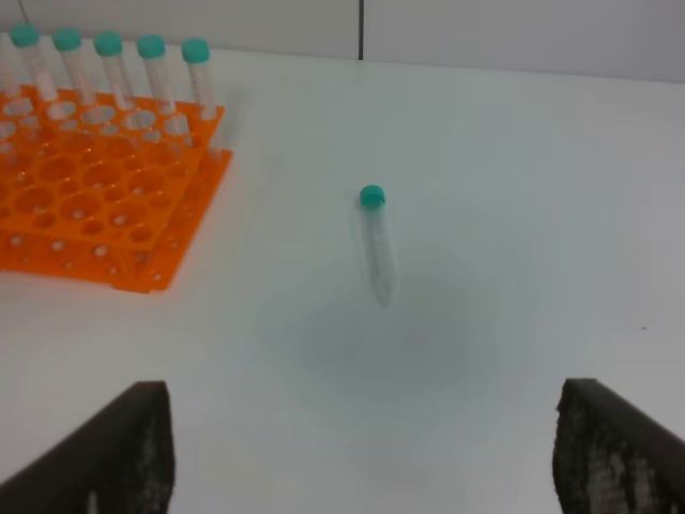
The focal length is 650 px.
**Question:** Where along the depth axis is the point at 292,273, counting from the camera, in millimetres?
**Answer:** 486 mm

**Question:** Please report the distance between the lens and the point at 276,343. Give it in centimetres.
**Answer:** 44.0 cm

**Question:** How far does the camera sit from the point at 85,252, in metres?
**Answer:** 0.472 m

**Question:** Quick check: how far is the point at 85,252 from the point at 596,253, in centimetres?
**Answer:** 37.9 cm

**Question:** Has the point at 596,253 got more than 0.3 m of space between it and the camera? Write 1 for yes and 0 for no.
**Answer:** 1

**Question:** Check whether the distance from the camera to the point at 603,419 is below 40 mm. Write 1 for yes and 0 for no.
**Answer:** 0

